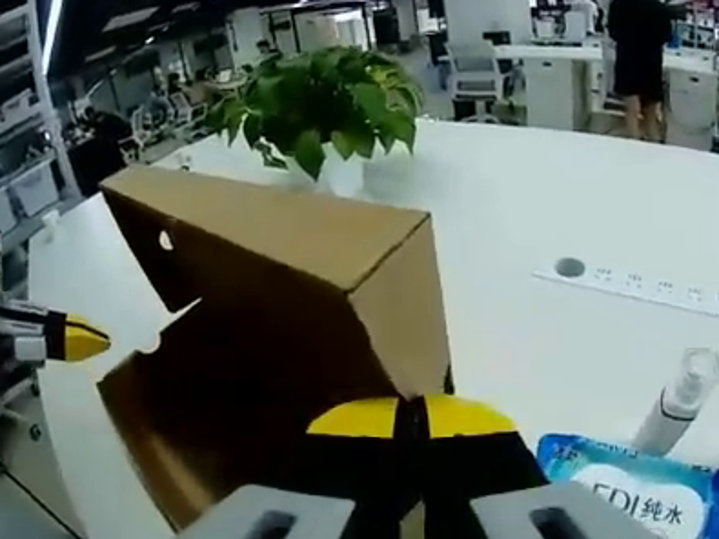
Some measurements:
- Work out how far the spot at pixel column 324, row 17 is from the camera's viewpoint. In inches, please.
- I'd estimate 209.6 in.
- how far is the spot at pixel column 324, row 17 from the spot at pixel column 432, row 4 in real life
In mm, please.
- Looks like 1797 mm.
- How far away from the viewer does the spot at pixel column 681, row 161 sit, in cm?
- It's roughly 59.0 cm from the lens.
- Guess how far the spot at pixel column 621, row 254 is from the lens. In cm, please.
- Somewhere near 42.3 cm.
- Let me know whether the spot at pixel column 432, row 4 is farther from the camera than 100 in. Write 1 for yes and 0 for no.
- 1
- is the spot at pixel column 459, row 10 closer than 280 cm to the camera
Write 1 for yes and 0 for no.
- 0
